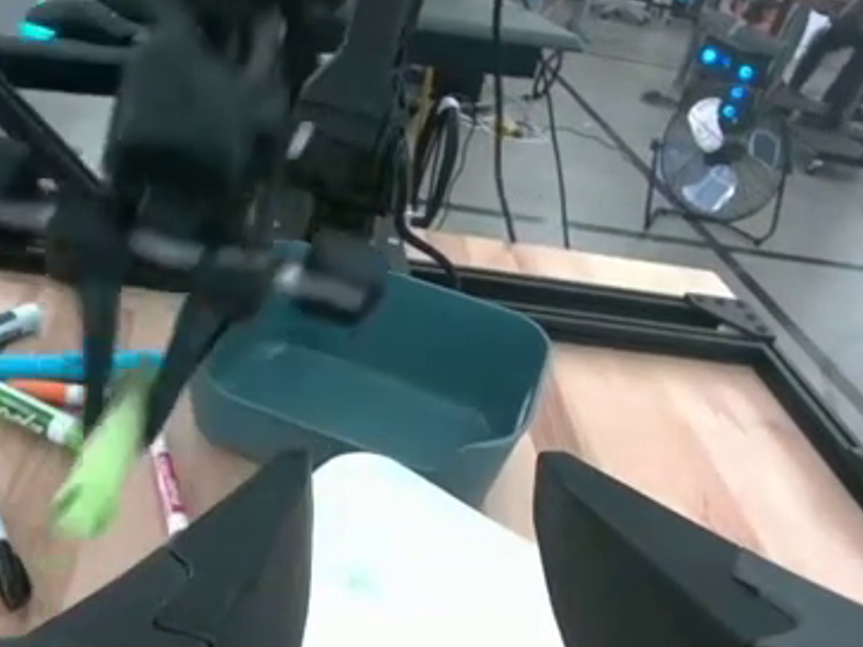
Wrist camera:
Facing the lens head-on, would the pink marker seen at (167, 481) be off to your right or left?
Right.
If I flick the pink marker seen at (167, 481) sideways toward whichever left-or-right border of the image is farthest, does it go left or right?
Right.
